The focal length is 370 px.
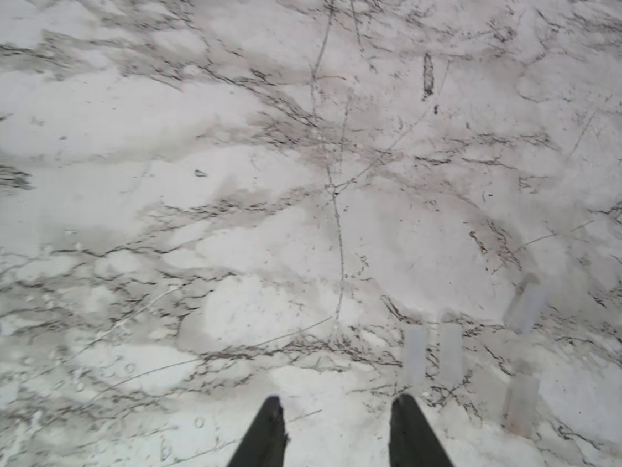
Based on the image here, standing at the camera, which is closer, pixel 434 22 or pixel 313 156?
pixel 313 156

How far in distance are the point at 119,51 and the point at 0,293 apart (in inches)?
7.08

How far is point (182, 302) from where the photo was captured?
25.6cm

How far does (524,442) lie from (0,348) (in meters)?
0.337

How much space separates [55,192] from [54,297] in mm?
68

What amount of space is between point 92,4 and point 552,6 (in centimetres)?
41.6

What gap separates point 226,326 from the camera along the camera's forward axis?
0.254 meters

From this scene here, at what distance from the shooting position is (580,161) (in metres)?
0.295

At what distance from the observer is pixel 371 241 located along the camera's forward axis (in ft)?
0.889

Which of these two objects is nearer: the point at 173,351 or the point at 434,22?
the point at 173,351

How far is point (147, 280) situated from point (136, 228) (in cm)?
3.5

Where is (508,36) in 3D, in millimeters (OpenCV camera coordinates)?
(185, -172, 322)

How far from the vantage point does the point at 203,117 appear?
0.288 metres

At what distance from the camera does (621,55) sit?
0.324 m

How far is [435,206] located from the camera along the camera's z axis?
280 millimetres

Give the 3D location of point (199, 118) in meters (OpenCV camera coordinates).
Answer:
(-0.084, -0.083, 0.288)

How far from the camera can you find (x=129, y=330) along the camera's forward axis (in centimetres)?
25.1

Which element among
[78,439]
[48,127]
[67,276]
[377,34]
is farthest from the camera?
[377,34]

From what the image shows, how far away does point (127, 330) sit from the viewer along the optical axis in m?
0.251

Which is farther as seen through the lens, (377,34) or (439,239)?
(377,34)

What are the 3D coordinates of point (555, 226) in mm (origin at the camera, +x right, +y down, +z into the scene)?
(197, -6, 281)

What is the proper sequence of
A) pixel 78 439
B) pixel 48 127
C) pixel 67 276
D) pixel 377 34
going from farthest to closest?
pixel 377 34
pixel 48 127
pixel 67 276
pixel 78 439

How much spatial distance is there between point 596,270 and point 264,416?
0.299 metres
